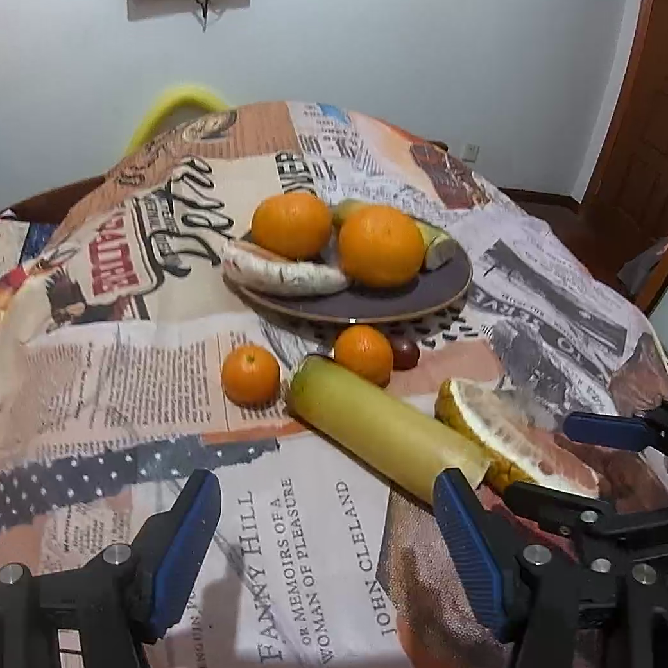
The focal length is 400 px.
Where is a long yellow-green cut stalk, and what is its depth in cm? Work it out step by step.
Location: (390, 434)
Endpoints: (367, 463), (403, 401)
Size in the image = √((403 - 367)² + (463 - 401)²) = 72 px
Physical size ≈ 3.5 cm
Depth = focal length × physical size / size in the image = 400 × 3.5 / 72 = 19.4 cm
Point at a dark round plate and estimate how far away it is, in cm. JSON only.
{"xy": [440, 286], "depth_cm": 28.6}
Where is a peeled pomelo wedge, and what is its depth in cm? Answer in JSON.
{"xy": [525, 452], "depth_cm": 17.9}
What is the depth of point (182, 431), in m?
0.197
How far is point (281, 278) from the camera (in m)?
0.259
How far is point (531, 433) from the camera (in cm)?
20.2
